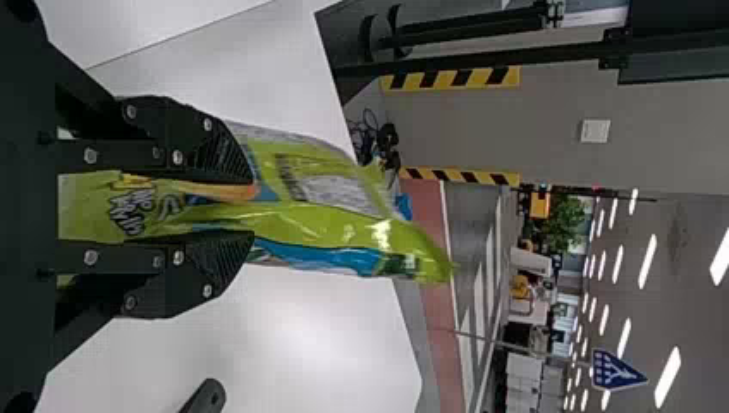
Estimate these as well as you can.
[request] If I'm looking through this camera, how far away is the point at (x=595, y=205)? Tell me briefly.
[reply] About 9.44 m.
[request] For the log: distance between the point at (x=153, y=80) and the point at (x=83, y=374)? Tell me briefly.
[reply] Somewhere around 0.24 m.
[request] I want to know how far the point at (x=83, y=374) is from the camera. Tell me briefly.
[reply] Somewhere near 0.30 m.
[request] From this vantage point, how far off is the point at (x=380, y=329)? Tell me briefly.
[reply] Looks like 0.81 m.
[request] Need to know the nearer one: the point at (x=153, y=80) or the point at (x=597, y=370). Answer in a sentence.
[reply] The nearer one is the point at (x=153, y=80).
